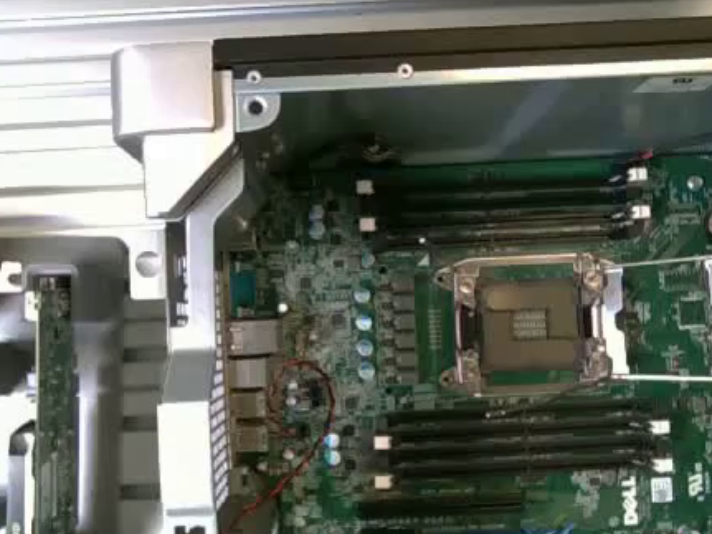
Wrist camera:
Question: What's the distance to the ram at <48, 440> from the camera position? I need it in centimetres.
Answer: 30.1 centimetres

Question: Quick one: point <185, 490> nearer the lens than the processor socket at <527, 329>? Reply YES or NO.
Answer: YES

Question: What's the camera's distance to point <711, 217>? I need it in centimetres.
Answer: 37.1 centimetres

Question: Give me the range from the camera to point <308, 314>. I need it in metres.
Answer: 0.361 metres

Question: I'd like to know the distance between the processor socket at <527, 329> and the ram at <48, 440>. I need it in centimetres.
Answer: 25.4 centimetres

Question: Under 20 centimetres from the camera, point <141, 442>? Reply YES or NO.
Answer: NO

